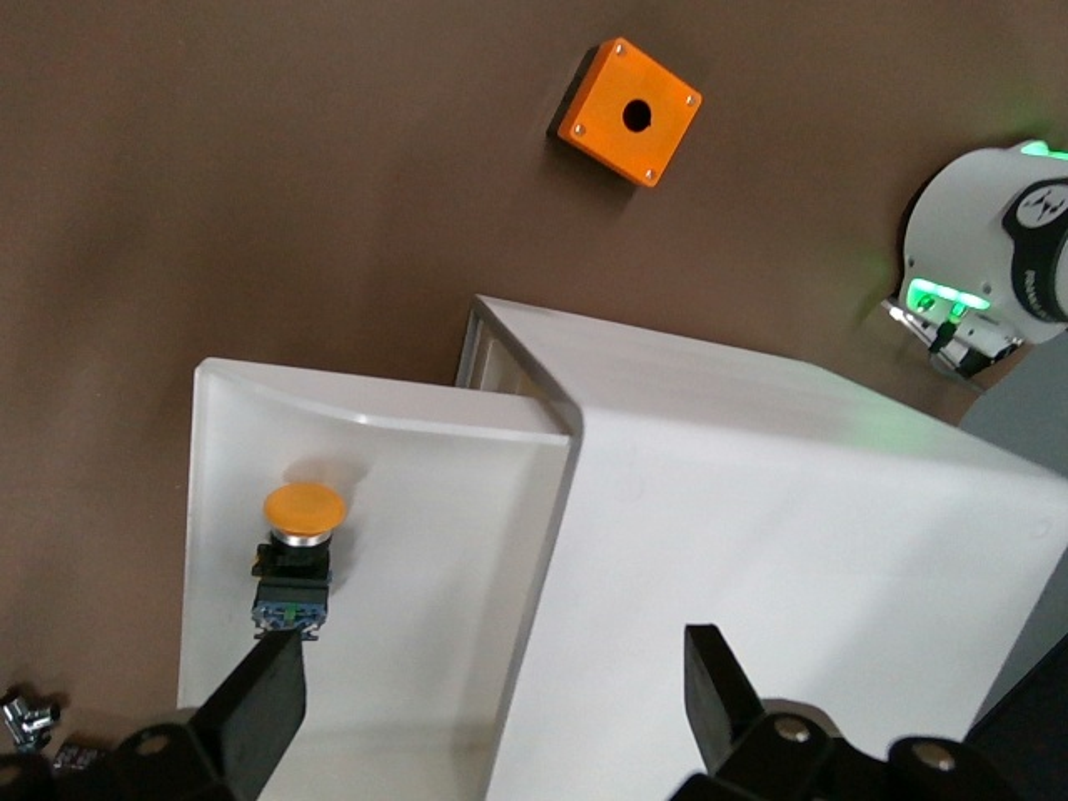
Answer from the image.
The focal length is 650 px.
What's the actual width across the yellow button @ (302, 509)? 3.9 cm
